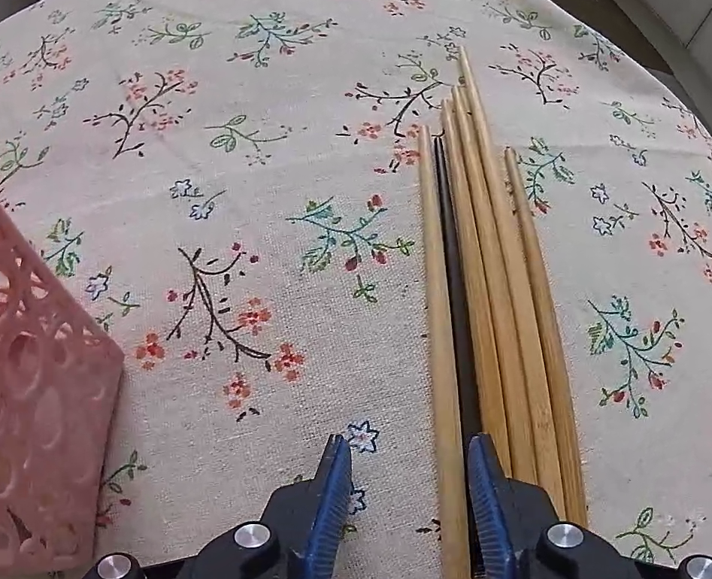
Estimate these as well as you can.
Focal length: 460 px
Give me the depth of the spot at pixel (91, 532). Tell me briefly.
10.6 centimetres or so.

Guess how far the floral tablecloth near (234, 161) is from the lens. Tell me briefly.
Roughly 17.3 centimetres from the viewpoint.

How long would a straight line from the spot at pixel (242, 558) to the floral tablecloth near (234, 161) be? Tell me briefly.
approx 14.4 centimetres

The spot at pixel (643, 370) is how far from the camera? Tell me briefly.
14.3 centimetres.

In this image, which is closer: the spot at pixel (707, 201) or the spot at pixel (189, 521)? Tell me briefly.
The nearer one is the spot at pixel (189, 521).

Which is the far one, the spot at pixel (403, 515) or the spot at pixel (242, 558)? Tell me briefly.
The spot at pixel (403, 515), by depth.

Where along the depth axis is the spot at pixel (265, 487), counting from the camera? Tell me briefly.
12.0 centimetres or so.

Estimate the distance that separates the spot at pixel (643, 370) and the spot at pixel (91, 532). Tell me briefly.
19.1 centimetres or so.

